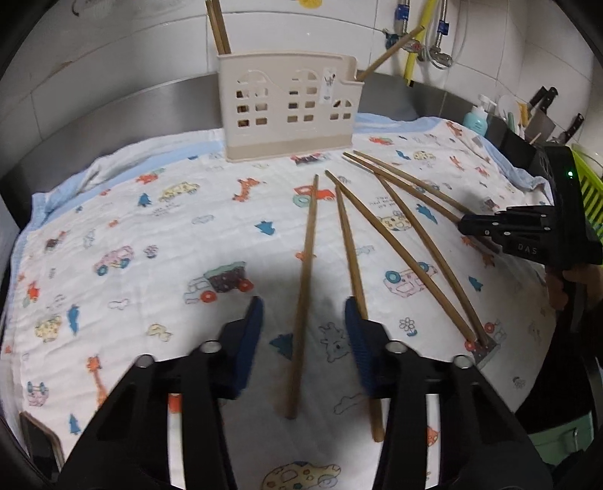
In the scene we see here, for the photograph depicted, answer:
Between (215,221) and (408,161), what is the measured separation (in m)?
0.295

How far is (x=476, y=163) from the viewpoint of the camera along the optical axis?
38.1 cm

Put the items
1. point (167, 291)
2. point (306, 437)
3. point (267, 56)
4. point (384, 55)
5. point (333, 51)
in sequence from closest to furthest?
point (306, 437) → point (167, 291) → point (267, 56) → point (384, 55) → point (333, 51)

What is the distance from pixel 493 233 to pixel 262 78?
300 mm

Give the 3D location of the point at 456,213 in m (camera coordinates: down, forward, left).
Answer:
(-0.038, 0.249, -0.195)

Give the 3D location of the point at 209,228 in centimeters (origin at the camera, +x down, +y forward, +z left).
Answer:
(-1.4, 20.1, 8.7)

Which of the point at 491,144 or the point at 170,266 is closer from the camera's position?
the point at 170,266

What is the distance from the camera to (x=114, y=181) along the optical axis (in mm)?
248

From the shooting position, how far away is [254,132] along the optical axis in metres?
0.262

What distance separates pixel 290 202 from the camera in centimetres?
23.3

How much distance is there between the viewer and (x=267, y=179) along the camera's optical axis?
0.846ft

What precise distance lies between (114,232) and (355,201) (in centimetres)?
26.4

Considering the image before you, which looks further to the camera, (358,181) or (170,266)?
(358,181)

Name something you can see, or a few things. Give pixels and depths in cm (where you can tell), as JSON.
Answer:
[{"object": "teal bottle", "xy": [475, 117], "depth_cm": 40.2}, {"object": "green rack", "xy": [588, 189]}, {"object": "cream utensil holder", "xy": [288, 107], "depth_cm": 25.1}, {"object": "cartoon-print cloth", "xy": [151, 234], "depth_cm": 19.1}]

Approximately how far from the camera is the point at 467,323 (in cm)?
15.0

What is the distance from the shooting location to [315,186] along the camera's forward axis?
0.827 ft

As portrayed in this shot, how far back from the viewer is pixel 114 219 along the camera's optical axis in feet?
0.655

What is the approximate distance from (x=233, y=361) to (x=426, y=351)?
13.6 cm
